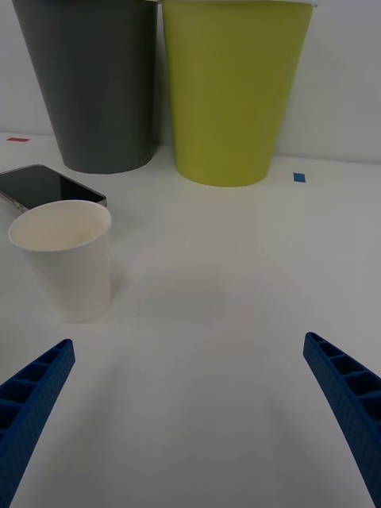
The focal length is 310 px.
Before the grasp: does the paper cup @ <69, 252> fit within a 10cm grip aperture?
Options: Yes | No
Yes

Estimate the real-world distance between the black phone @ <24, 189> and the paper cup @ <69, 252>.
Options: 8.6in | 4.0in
8.6in

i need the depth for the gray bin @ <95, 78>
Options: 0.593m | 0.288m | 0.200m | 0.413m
0.413m

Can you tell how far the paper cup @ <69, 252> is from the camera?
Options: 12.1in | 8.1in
8.1in

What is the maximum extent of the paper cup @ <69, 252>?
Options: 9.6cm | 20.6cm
9.6cm

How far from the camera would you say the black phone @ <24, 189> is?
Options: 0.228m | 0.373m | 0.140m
0.373m

